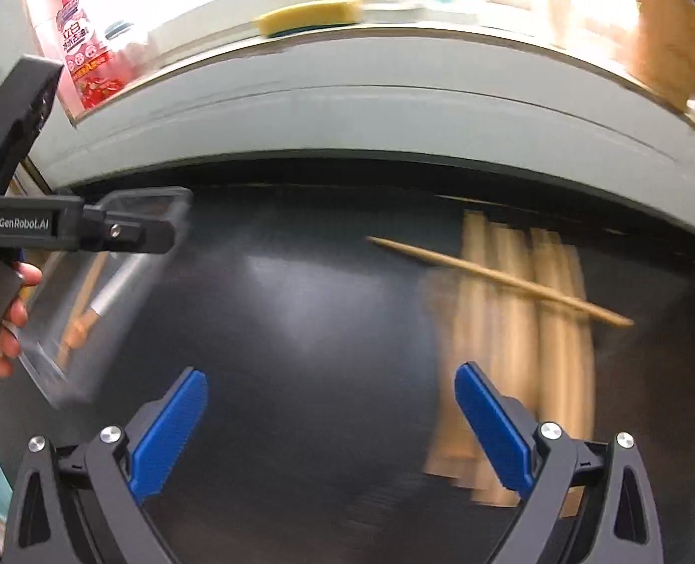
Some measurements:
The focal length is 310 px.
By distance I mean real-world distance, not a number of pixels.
Going straight from the spot at (488, 216) to the spot at (417, 449) covers 22.6 cm.
In the comparison between the spot at (343, 401) and the spot at (252, 340), the closer to the camera is the spot at (343, 401).
The estimated distance from the spot at (252, 340) to the spot at (103, 474) is 18.6 cm.
Comparing the spot at (375, 356) and the spot at (488, 216), the more distant object is the spot at (488, 216).
The camera sees the spot at (103, 474) at a depth of 4.5 cm.
The range from the camera to the spot at (417, 449) is 17.0 cm.
The distance from the spot at (343, 401) to the spot at (375, 356) is 3.9 cm.
The distance between the lens and the spot at (448, 336) is 21.4 cm.
